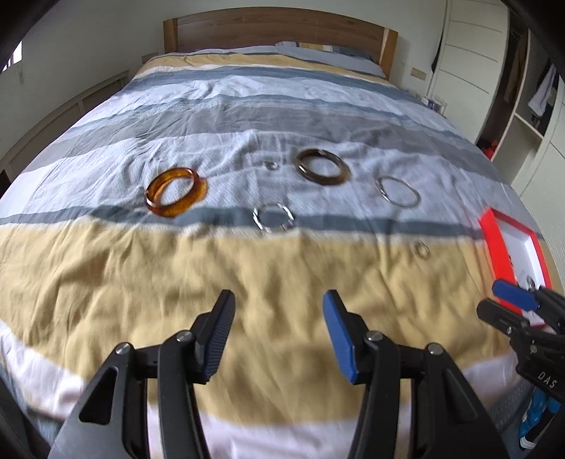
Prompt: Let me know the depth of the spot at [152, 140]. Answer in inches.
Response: 12.4 inches.

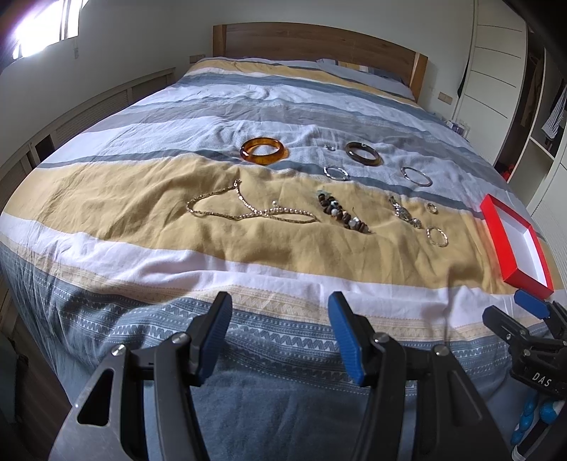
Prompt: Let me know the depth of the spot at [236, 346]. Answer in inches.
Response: 5.2 inches.

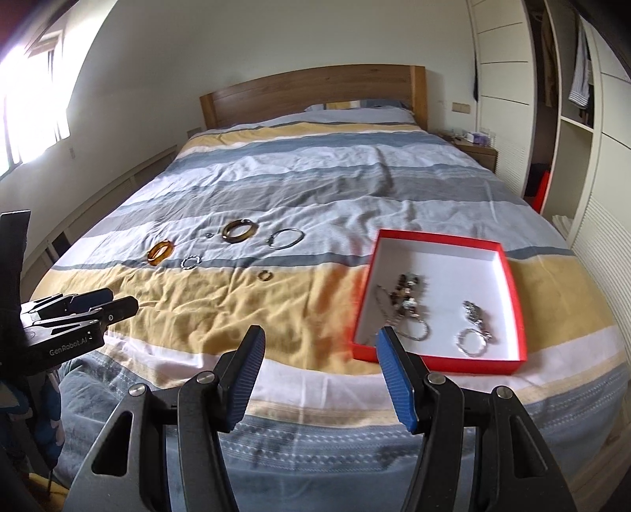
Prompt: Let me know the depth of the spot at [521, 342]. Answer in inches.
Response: 7.8 inches.

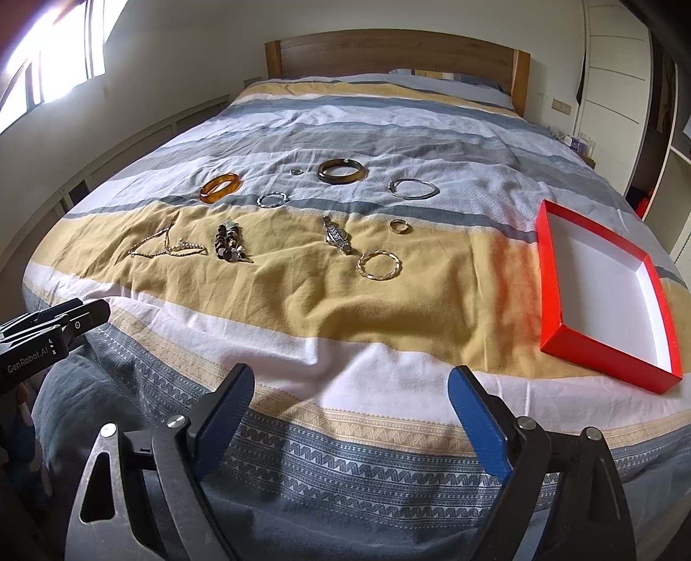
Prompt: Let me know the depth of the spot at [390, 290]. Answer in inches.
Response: 8.6 inches.

